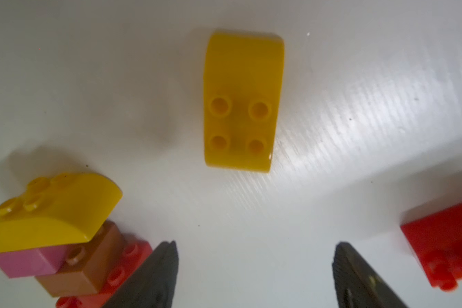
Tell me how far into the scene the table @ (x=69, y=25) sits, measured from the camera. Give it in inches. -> Around 4.0 in.
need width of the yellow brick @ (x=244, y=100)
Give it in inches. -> It measures about 1.2 in.
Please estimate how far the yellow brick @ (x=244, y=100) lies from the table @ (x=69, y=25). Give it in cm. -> Around 8.5 cm, point to point.
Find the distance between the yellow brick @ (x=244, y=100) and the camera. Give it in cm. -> The camera is 9.5 cm from the yellow brick @ (x=244, y=100).
